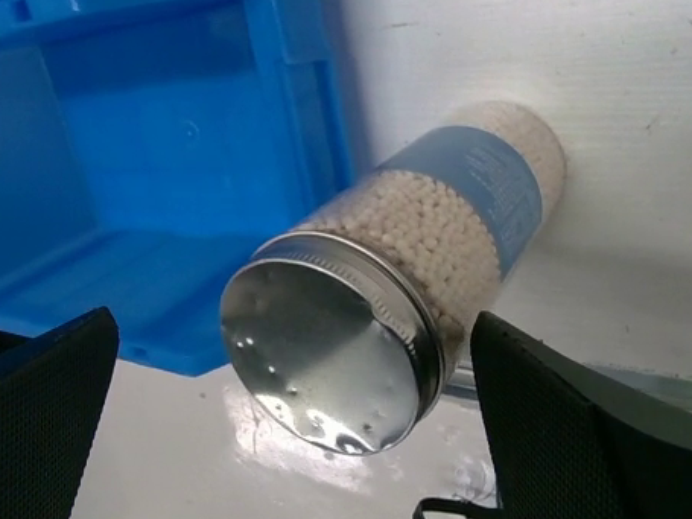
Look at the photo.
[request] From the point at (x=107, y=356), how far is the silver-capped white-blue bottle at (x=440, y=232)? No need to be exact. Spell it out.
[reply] eighty-eight millimetres
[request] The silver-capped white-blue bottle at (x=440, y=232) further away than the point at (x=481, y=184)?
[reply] no
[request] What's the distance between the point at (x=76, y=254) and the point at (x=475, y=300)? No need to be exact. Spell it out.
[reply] three hundred millimetres
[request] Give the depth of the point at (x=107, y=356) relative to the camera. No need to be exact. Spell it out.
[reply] one hundred forty millimetres
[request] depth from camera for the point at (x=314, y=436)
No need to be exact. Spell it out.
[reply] one hundred fifty-six millimetres
